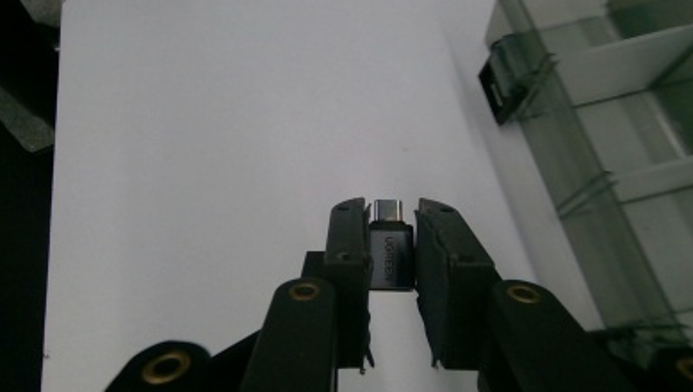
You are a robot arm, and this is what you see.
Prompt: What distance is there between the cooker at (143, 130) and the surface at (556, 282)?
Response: no cooker visible

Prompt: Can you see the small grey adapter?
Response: yes

